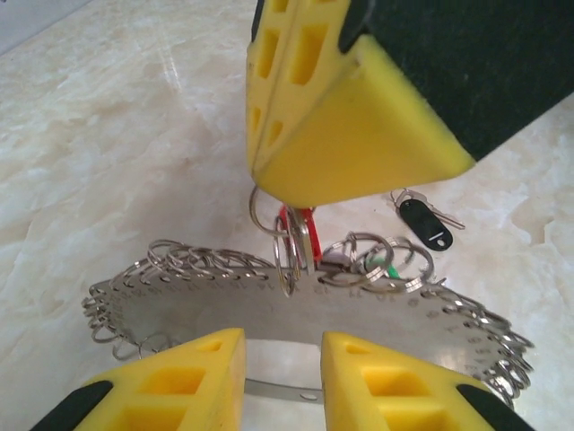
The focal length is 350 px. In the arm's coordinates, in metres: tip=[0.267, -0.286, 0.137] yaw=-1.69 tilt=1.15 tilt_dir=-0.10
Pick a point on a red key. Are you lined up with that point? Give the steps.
Red key: at (299, 229)
Going straight down, the gripper lands at: (290, 430)
Offset right in the picture ≈ 0.005 m
Offset up in the picture ≈ 0.023 m
Picture right, in the arm's axes = (cos(yaw), sin(yaw)) = (cos(-1.69), sin(-1.69)) = (-0.119, -0.993)
Picture up, in the arm's axes = (-sin(yaw), cos(yaw)) = (0.993, -0.119)
Move = offset right × picture right + offset up × picture up = 0.005 × (-0.119, -0.993) + 0.023 × (0.993, -0.119) = (0.022, -0.008) m
Target = tip + move = (0.267, -0.286) + (0.022, -0.008) = (0.289, -0.294) m
Length of the move = √(0.022² + (-0.008)²) = 0.023 m
Lined up (within 0.02 m)? 0.023 ≥ 0.02, so no
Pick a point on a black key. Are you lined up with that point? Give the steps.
Black key: at (424, 224)
Going straight down, the gripper lands at: (290, 430)
Offset right in the picture ≈ 0.102 m
Offset up in the picture ≈ 0.132 m
Picture right, in the arm's axes = (cos(yaw), sin(yaw)) = (cos(-1.69), sin(-1.69)) = (-0.119, -0.993)
Picture up, in the arm's axes = (-sin(yaw), cos(yaw)) = (0.993, -0.119)
Move = offset right × picture right + offset up × picture up = 0.102 × (-0.119, -0.993) + 0.132 × (0.993, -0.119) = (0.119, -0.117) m
Target = tip + move = (0.267, -0.286) + (0.119, -0.117) = (0.386, -0.403) m
Length of the move = √(0.119² + (-0.117)²) = 0.167 m
Lined up (within 0.02 m)? 0.167 ≥ 0.02, so no
